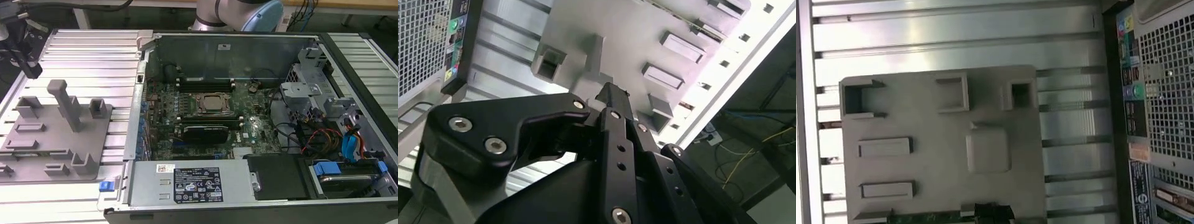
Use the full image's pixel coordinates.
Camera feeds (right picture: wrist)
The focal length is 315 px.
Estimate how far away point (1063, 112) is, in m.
0.355
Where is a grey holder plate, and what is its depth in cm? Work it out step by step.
Position in the image: (926, 173)
Endpoints: (845, 171), (1042, 158)
Span in the image = √((1042 - 845)² + (171 - 158)²) = 197 px
Physical span ≈ 21.6 cm
Distance = focal length × physical span / span in the image = 315 × 21.6 / 197 = 34.5 cm
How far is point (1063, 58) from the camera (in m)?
0.357
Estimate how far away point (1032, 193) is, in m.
0.345
